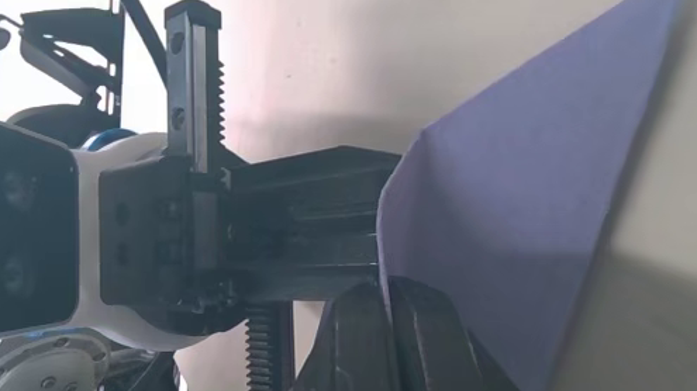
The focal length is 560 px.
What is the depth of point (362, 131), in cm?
17.2
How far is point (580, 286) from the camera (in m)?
0.097
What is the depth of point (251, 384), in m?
0.157
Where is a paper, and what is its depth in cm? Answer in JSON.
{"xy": [496, 206], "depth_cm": 10.3}
